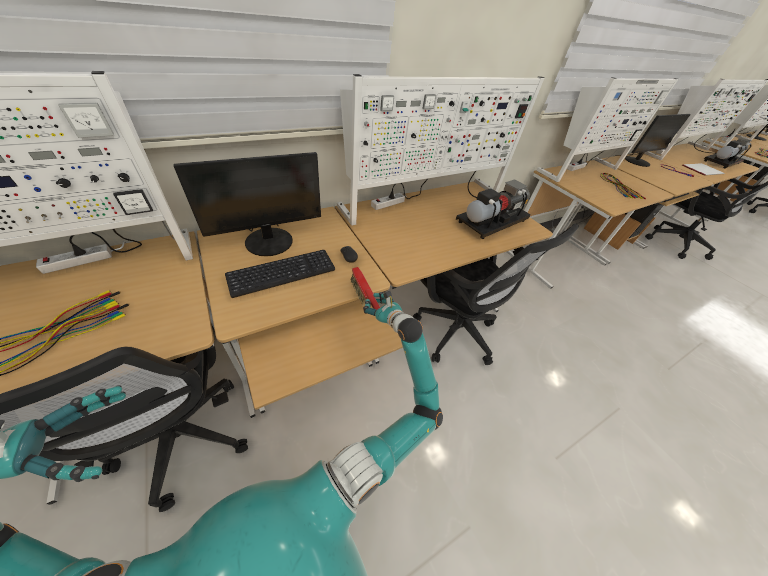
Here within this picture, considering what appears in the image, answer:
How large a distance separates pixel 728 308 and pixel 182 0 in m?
4.088

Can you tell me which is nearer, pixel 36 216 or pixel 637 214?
pixel 36 216

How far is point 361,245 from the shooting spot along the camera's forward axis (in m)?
1.407

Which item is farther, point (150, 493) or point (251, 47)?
point (150, 493)

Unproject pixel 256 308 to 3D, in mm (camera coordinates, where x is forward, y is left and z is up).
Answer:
(1082, 474, -76)

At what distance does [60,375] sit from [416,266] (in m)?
1.141

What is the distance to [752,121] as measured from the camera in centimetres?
325.1

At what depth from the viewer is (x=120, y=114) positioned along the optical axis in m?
0.833

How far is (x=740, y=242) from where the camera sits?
337.1 centimetres

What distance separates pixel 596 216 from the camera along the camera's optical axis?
3076mm

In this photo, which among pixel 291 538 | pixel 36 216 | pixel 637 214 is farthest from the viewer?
pixel 637 214

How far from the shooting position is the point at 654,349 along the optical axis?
2120 millimetres

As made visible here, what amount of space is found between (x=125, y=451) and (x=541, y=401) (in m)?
2.122

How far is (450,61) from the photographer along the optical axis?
143.6cm

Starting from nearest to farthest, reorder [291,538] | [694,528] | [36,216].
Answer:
[291,538] < [36,216] < [694,528]

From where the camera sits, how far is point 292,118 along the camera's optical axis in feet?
4.007

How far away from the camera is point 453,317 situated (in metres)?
1.921

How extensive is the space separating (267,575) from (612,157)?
361.0 cm

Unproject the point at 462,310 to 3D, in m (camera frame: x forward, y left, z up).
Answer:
(1.580, -0.426, -0.122)

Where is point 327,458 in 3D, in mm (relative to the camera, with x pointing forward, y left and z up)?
(1425, 277, -834)

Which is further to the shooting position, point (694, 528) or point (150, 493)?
point (694, 528)

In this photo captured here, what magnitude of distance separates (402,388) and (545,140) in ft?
6.783

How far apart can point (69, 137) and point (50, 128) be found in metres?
0.037
